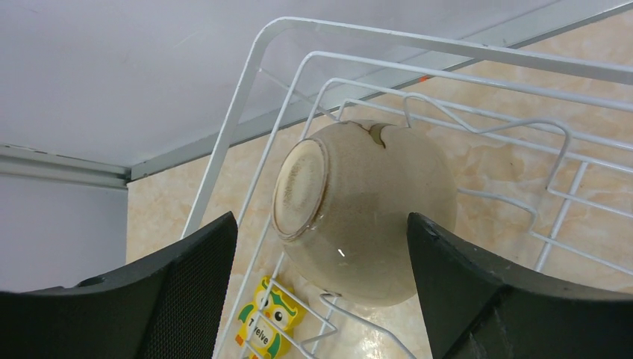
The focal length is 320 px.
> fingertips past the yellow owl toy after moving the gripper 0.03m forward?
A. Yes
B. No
A
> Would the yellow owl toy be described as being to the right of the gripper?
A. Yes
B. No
B
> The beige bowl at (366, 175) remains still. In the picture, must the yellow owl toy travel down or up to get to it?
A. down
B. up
B
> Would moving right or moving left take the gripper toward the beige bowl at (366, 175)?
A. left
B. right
B
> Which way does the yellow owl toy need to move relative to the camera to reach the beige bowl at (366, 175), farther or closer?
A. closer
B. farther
A
